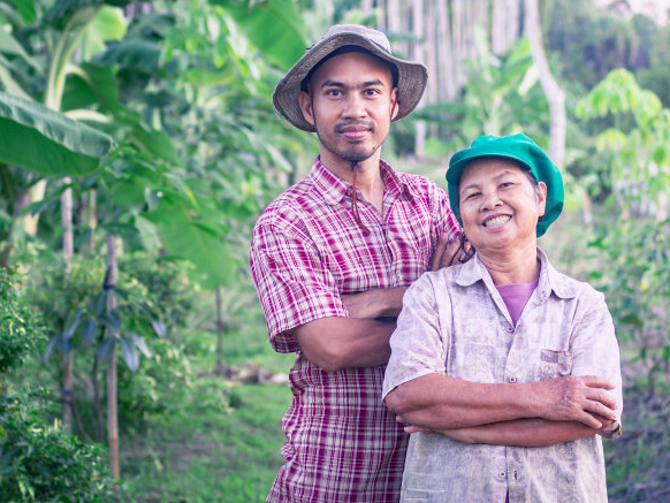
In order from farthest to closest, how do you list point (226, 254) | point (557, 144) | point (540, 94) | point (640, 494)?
point (540, 94) > point (557, 144) > point (226, 254) > point (640, 494)

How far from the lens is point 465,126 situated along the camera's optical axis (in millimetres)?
13202

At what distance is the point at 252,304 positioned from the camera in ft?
32.6

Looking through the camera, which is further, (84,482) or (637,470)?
(637,470)

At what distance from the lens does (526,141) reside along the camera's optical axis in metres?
2.15

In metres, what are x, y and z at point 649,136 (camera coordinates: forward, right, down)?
(6.10, 2.53, -0.92)

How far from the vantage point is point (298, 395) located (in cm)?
236

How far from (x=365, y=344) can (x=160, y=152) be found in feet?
11.9

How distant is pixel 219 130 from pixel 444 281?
4316mm

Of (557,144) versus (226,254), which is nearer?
(226,254)

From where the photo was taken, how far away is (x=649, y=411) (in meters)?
5.09

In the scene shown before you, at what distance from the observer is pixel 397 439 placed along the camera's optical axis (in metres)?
2.27

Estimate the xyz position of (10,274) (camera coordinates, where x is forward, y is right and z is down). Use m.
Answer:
(2.88, -1.23, 0.09)

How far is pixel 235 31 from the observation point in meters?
5.26

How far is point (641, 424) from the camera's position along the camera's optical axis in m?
4.95

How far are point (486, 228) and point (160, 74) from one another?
472cm

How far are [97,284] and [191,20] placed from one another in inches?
78.8

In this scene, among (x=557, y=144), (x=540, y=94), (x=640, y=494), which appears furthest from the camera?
(x=540, y=94)

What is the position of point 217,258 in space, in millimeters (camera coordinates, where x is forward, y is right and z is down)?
(5339, -831, 49)

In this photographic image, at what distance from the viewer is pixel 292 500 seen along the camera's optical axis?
7.46ft

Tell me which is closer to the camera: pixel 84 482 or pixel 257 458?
pixel 84 482

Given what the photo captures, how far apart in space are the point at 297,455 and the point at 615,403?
3.05ft

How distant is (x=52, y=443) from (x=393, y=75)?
1.91 metres
